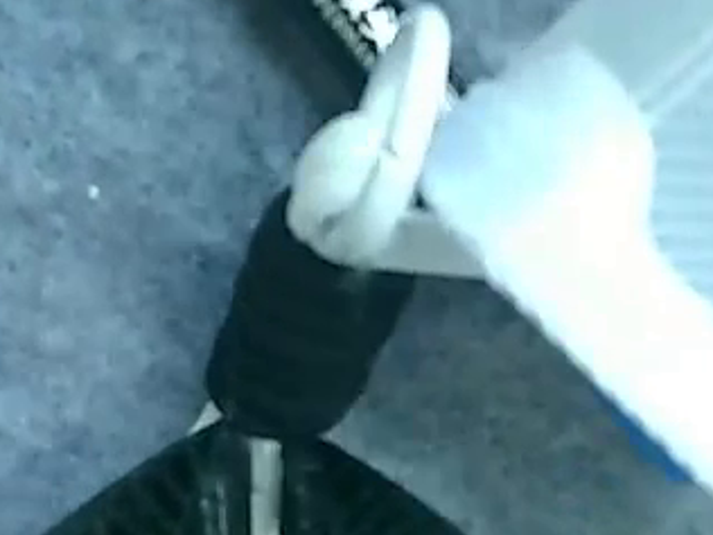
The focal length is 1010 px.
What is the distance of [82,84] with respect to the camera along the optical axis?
119mm

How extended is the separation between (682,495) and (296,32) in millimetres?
75

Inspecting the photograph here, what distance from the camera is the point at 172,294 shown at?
126 millimetres

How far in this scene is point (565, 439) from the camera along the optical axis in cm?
12.9

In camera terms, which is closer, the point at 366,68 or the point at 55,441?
the point at 366,68

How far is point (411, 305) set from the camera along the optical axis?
0.12 m

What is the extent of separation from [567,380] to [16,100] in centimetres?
7.5

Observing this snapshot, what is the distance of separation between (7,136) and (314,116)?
3.7 centimetres

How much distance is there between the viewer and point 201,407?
0.425ft

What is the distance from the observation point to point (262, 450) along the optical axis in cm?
12.0

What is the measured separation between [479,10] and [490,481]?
59 millimetres

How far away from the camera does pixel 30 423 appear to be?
13.1 centimetres

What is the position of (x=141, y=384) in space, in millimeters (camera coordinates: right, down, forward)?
(-27, 15, 129)

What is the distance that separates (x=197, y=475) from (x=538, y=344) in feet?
0.14

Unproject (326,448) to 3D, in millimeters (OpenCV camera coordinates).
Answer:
(-4, 22, 121)

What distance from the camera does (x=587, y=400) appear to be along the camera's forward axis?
12.8 cm

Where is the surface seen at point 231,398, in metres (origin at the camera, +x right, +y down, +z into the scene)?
(-0.014, 0.014, 0.110)

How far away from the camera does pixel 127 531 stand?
0.349 feet
